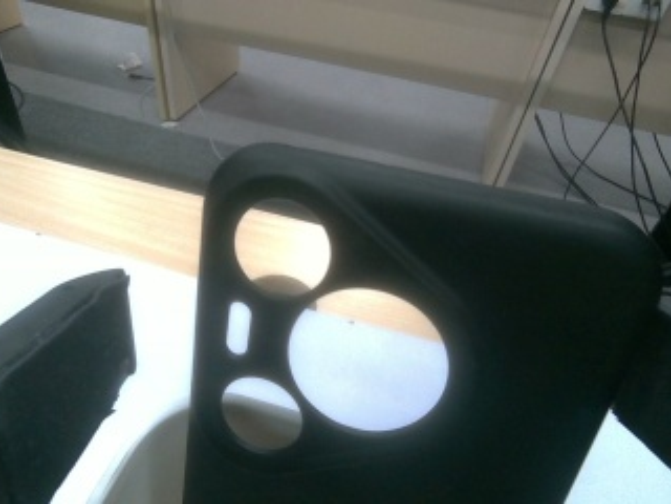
1. How far from the camera would you say the black phone case @ (424, 347) is?
About 26 cm.
2. Could you check if point (611, 127) is closer to the camera than 60 cm?
No.
3. Point (357, 479) is how far from the camera?
About 8 cm.
4. Depth to point (644, 206), please.
About 151 cm.
5. Estimate the distance from the camera to point (456, 80).
About 140 cm.
